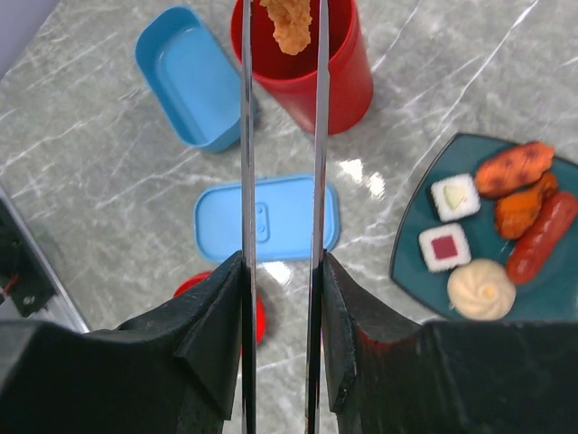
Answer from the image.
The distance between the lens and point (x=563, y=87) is 35.5cm.
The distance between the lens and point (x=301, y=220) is 41.8cm.
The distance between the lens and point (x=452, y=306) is 35.3cm.
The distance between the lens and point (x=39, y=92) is 56.6cm.
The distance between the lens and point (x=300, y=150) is 43.1cm.
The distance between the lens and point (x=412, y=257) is 36.8cm.
